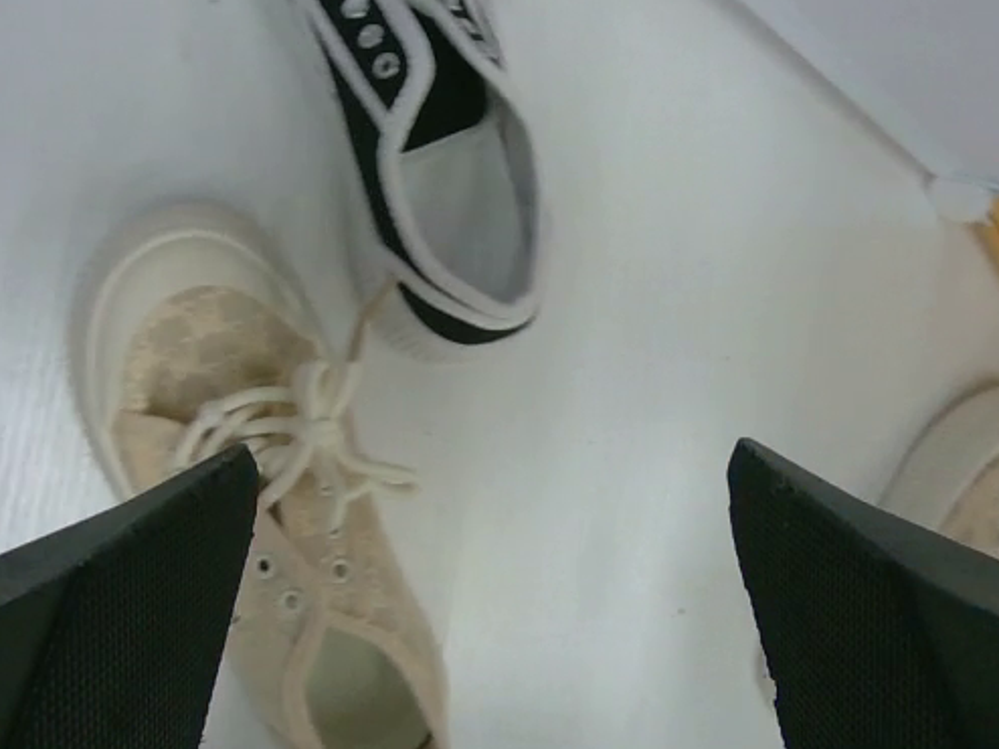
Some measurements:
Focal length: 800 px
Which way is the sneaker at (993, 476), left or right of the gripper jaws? My answer: right.
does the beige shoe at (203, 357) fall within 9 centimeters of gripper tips no
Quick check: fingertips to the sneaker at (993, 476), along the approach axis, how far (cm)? The sneaker at (993, 476) is 14.5 centimeters ahead.
